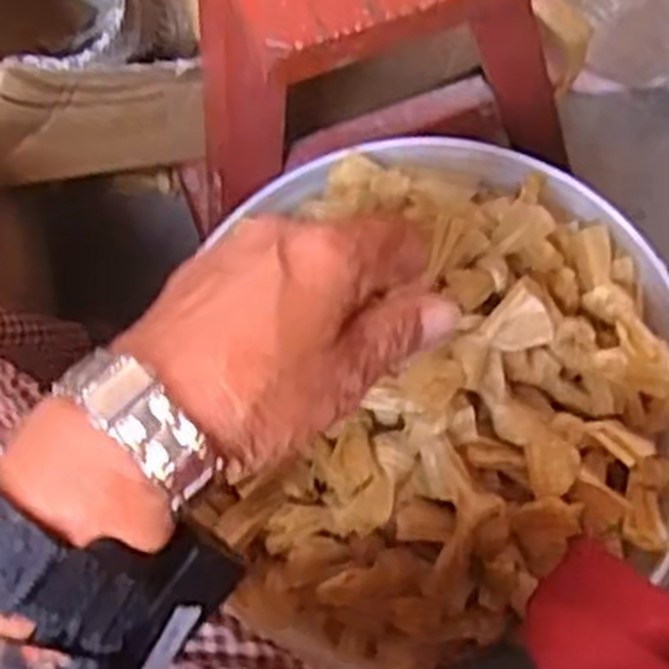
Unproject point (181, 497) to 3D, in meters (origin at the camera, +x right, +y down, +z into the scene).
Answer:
(-0.040, 0.043, 0.280)

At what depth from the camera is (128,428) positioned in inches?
11.05

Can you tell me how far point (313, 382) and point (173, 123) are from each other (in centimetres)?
31.7

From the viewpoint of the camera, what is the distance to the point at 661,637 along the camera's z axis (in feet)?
1.261

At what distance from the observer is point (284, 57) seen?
1.123ft

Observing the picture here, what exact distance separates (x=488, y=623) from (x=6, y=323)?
0.268 meters

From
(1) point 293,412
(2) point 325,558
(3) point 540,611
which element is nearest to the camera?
(1) point 293,412

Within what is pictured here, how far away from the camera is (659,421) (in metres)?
0.512

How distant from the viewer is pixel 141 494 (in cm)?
27.7

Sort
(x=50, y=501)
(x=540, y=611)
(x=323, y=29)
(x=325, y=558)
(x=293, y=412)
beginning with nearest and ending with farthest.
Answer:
(x=50, y=501), (x=293, y=412), (x=323, y=29), (x=540, y=611), (x=325, y=558)

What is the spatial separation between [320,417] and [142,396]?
56mm

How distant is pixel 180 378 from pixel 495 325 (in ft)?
0.609

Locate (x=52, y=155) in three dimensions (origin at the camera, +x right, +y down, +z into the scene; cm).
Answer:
(-15.0, -9.6, 55.3)

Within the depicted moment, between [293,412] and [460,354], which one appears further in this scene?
[460,354]

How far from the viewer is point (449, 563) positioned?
0.440 metres

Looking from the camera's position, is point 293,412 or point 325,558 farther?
point 325,558

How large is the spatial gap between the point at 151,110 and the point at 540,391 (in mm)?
261

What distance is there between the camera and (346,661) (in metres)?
0.493

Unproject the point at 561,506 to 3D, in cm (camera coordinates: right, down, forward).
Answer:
(9.3, 7.0, 42.6)

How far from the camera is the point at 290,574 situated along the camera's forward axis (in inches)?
18.12

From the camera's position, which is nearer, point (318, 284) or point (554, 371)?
point (318, 284)

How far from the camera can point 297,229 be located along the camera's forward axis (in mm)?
318

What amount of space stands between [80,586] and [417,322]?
13.7 cm
